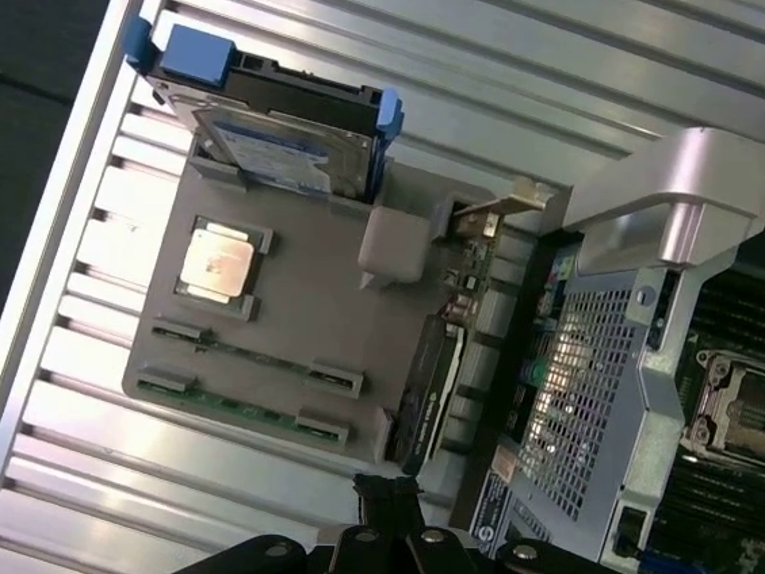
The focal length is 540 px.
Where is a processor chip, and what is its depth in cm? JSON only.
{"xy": [218, 260], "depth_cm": 35.5}
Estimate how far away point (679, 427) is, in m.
0.21
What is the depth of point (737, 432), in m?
0.36
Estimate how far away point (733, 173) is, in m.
0.22
